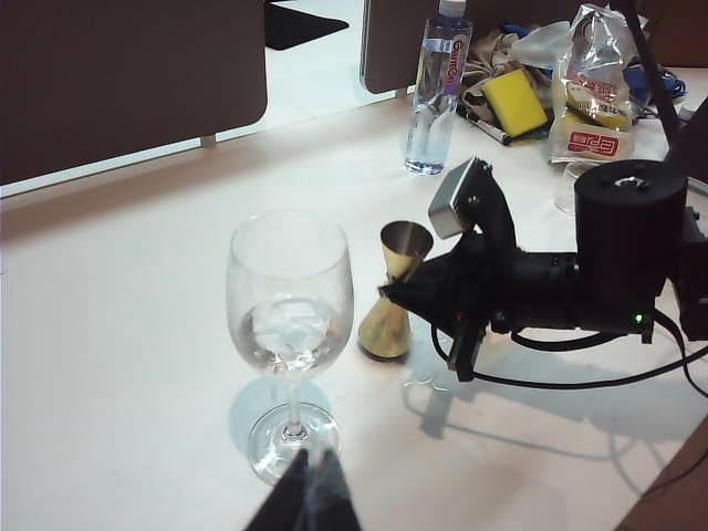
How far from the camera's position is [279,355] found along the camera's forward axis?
0.287 m

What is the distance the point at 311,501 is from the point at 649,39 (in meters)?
1.333

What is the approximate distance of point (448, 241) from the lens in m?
0.629

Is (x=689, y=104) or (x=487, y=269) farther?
(x=689, y=104)

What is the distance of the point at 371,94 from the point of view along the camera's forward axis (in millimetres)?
983

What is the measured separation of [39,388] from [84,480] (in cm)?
10.5

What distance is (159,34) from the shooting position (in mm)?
626

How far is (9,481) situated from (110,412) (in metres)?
0.080

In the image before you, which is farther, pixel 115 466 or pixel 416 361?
pixel 416 361

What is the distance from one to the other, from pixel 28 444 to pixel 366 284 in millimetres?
332

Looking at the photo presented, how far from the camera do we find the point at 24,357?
0.449m

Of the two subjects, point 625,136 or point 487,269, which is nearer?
point 487,269

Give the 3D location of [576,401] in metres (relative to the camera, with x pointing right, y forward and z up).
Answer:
(0.192, 0.454, -0.121)

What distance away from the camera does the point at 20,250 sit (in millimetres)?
559

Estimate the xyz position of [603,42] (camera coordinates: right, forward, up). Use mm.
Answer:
(393, 826, 367)

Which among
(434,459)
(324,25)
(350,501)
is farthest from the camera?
(324,25)

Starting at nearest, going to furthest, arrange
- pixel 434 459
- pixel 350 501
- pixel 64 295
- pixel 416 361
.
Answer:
pixel 350 501 < pixel 434 459 < pixel 416 361 < pixel 64 295

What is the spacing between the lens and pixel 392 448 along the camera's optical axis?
406 mm

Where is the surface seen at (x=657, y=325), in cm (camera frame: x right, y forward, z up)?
(31.2, 53.6, -6.3)

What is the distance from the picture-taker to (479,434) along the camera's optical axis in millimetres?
421

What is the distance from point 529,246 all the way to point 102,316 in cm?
48.9

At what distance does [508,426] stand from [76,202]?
1.871ft

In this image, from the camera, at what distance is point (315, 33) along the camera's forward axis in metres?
1.240
